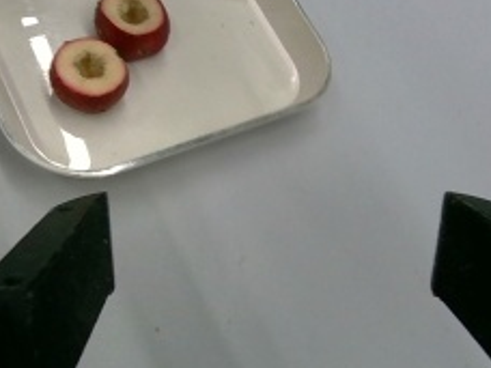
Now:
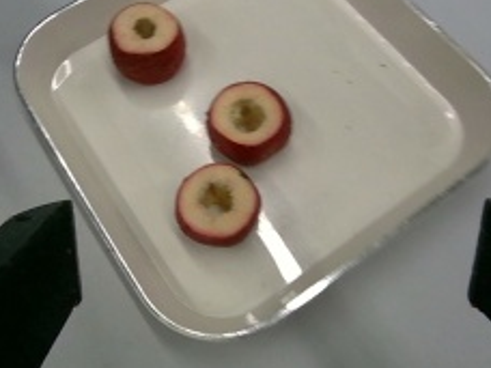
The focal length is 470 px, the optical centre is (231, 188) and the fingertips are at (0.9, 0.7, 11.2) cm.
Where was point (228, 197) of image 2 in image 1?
[100, 67]
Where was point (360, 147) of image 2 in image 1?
[219, 74]
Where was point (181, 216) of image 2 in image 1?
[55, 69]
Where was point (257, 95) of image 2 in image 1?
out of view
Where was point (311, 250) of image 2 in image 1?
[159, 138]
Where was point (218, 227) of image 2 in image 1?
[86, 85]
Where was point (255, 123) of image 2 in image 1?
[138, 20]
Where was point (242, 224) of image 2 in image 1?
[107, 90]
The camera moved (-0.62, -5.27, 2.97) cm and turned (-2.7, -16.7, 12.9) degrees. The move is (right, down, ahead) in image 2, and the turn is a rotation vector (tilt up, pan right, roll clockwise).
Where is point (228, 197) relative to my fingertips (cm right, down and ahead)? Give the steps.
Same point in image 1: (100, 67)
Lens distortion: small
Without the rotation = (100, 67) rotated by (2.7, 16.7, -12.9) degrees = (213, 65)
Parallax in y = 65 - 197 = -132 px
Pixels from centre = 65 - 188 = -123 px
Depth = (focal length * move down - pixels from centre * move ahead) / parallax = (470 * (-5.27) - (-123) * 2.97) / (-132) = (-2476.9 - (-365.31)) / (-132) = -2111.59 / (-132) = 16.0 cm
Right of the camera = (x - centre x) * depth / focal length = (228 - 231) * 16.0 / 470 = -0.1 cm
Down from the camera = (y - centre y) * depth / focal length = (197 - 188) * 16.0 / 470 = 0.3 cm
From the fingertips = (right, down, depth) - fingertips = (-0.1, 0.3, 16.0) - (0.9, 0.7, 11.2) = (-1.0, -0.4, 4.8) cm
Between the fingers? no
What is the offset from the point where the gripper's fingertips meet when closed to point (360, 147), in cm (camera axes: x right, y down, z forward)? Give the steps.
Same point in image 1: (219, 74)
Lens distortion: small
Without the rotation = (219, 74) rotated by (2.7, 16.7, -12.9) degrees = (329, 37)
Parallax in y = 37 - 147 = -110 px
Pixels from centre = 37 - 188 = -151 px
Depth = (focal length * move down - pixels from centre * move ahead) / parallax = (470 * (-5.27) - (-151) * 2.97) / (-110) = (-2476.9 - (-448.47)) / (-110) = -2028.43 / (-110) = 18.4 cm
Right of the camera = (x - centre x) * depth / focal length = (360 - 231) * 18.4 / 470 = 5.1 cm
Down from the camera = (y - centre y) * depth / focal length = (147 - 188) * 18.4 / 470 = -1.6 cm
From the fingertips = (right, down, depth) - fingertips = (5.1, -1.6, 18.4) - (0.9, 0.7, 11.2) = (4.2, -2.3, 7.2) cm
Between the fingers? no
